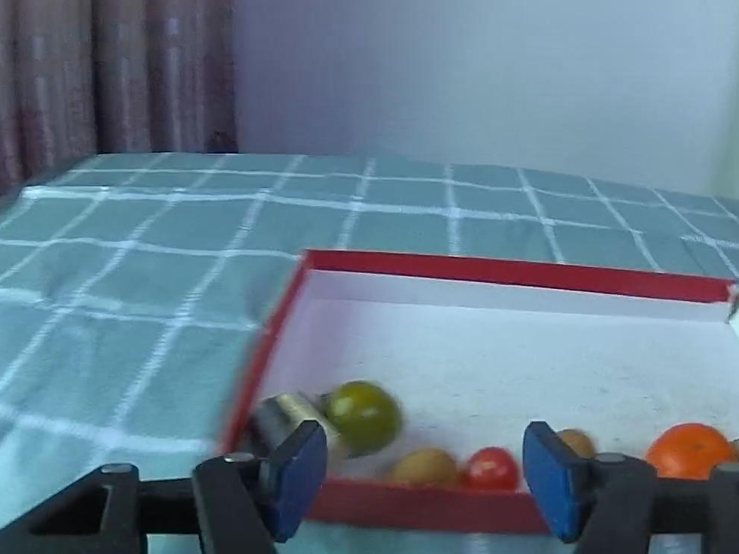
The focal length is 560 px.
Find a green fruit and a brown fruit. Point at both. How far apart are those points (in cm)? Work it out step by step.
Green fruit: pixel (364, 418), depth ≈ 23.9 cm
Brown fruit: pixel (424, 469), depth ≈ 21.6 cm
Gap across the image ≈ 3.0 cm
Depth gap = 23.9 - 21.6 = 2.3 cm
Total distance = √(gap across the image² + depth gap²) = √(3.0² + 2.3²) = 3.8 cm
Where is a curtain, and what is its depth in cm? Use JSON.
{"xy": [52, 8], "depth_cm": 64.7}
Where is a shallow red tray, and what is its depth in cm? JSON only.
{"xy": [413, 509], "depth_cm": 20.7}
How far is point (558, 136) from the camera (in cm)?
112.3
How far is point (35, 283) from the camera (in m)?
0.35
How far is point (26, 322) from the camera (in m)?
0.31
